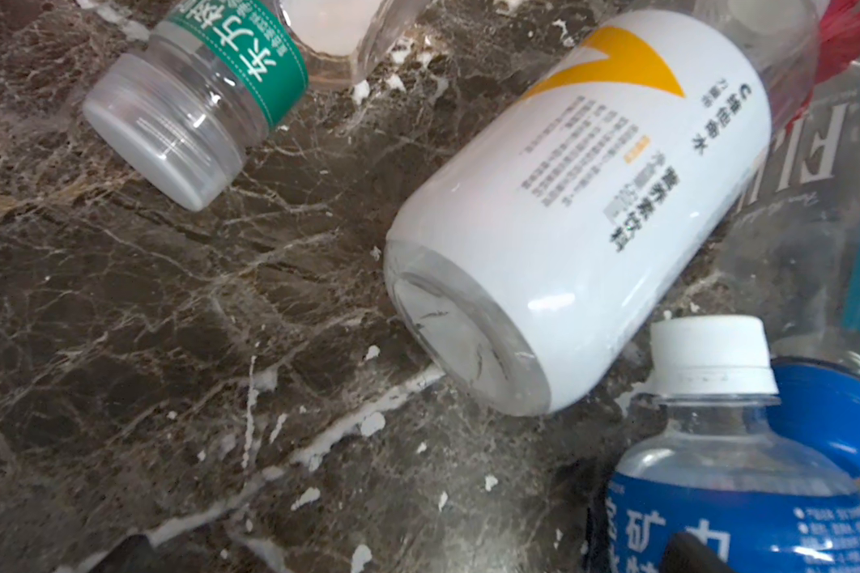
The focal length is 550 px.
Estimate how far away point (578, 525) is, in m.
0.176
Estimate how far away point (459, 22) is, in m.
0.215
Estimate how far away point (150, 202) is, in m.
0.176
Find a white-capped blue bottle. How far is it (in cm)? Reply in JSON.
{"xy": [723, 481], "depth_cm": 13.4}
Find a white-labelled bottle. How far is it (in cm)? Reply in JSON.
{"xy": [540, 245], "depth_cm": 12.1}
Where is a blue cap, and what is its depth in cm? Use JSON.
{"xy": [826, 414], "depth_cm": 15.4}
